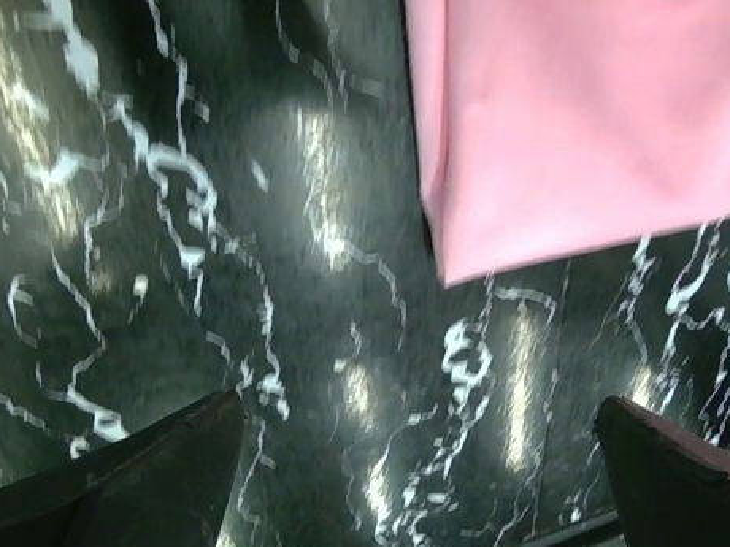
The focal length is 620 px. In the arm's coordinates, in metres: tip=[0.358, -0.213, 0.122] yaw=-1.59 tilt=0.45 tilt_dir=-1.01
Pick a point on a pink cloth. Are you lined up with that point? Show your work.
Pink cloth: pixel (621, 87)
Where the gripper would land: (316, 213)
Offset right in the image ≈ 0.106 m
Offset up in the image ≈ 0.044 m
Image right, in the arm's axes = (cos(yaw), sin(yaw)) = (cos(-1.59), sin(-1.59)) = (-0.019, -1.000)
Image up, in the arm's axes = (-sin(yaw), cos(yaw)) = (1.000, -0.019)
Move = offset right × image right + offset up × image up = 0.106 × (-0.019, -1.000) + 0.044 × (1.000, -0.019) = (0.042, -0.107) m
Target = tip + move = (0.358, -0.213) + (0.042, -0.107) = (0.400, -0.320) m
Length of the move = √(0.042² + (-0.107)²) = 0.115 m
Lined up (within 0.02 m)? 0.115 ≥ 0.02, so no
